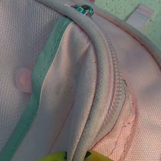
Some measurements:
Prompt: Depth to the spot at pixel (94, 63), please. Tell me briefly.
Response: 8.7 cm, roughly.

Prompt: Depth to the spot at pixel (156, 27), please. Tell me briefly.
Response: 32.2 cm, roughly.

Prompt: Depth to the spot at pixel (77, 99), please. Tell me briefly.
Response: 8.4 cm, roughly.

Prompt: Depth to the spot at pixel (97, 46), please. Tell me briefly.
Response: 9.0 cm, roughly.

